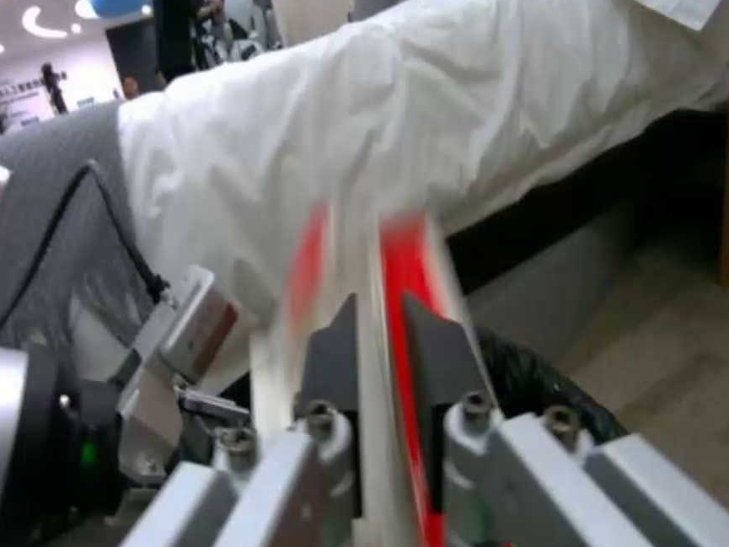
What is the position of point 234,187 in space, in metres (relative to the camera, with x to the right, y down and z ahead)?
(-0.148, -0.074, 0.468)

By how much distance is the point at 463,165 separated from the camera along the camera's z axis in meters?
0.578

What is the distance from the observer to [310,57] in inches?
20.46

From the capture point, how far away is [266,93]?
492 mm

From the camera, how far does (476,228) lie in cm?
68.2

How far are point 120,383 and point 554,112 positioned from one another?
2.084ft

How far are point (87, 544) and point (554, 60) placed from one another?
2.731 ft

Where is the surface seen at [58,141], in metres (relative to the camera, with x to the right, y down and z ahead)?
(-0.325, -0.106, 0.424)

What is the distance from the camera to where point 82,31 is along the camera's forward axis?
4637 mm

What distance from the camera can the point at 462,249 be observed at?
0.681 m

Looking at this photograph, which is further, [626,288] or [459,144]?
[626,288]

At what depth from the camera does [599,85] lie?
0.664m

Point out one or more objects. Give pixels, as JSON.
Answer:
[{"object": "packet", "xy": [397, 255]}]

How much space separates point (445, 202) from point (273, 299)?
25.2 centimetres

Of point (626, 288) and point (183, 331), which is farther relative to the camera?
point (626, 288)

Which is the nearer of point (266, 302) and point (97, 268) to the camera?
point (97, 268)

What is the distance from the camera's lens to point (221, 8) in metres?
2.475

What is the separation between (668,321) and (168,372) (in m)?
0.958
